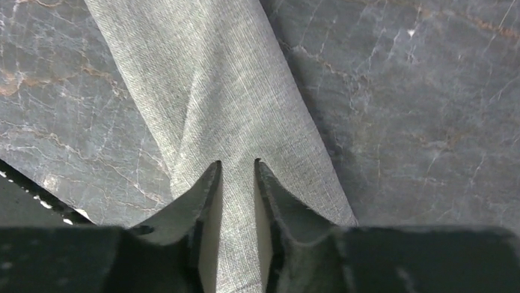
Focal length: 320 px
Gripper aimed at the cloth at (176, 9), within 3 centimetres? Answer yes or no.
no
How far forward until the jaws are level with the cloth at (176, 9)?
about 2.8 inches
